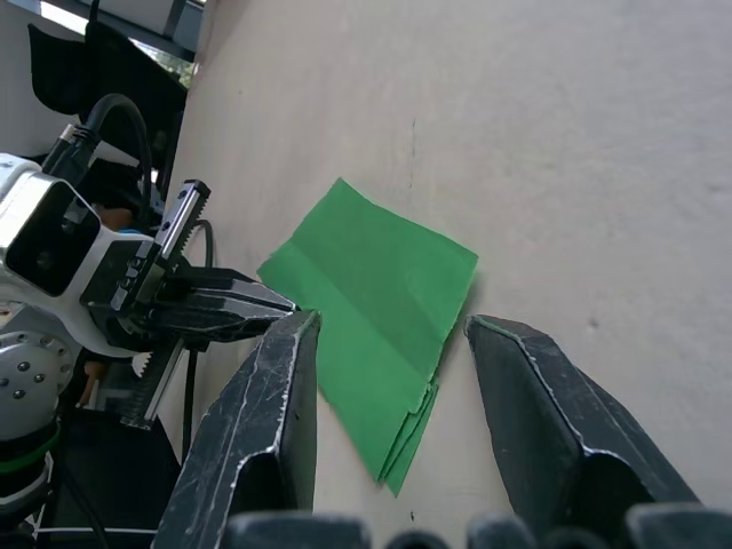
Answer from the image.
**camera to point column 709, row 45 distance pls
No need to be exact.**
Looks like 8 cm.

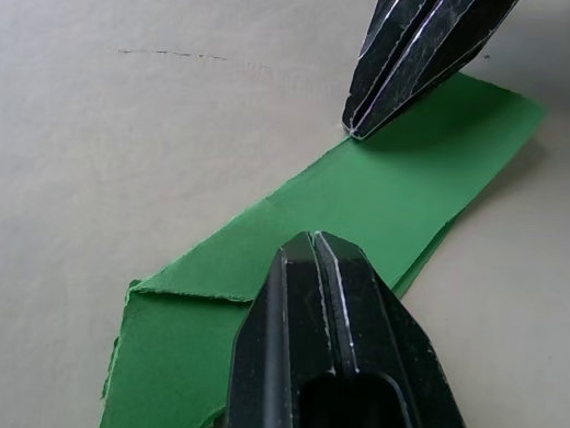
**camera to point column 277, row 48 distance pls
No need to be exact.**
Looks like 13 cm.

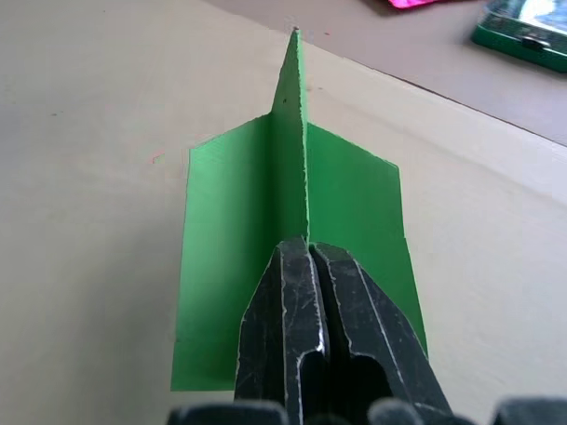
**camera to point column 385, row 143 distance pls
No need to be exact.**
Looks like 22 cm.

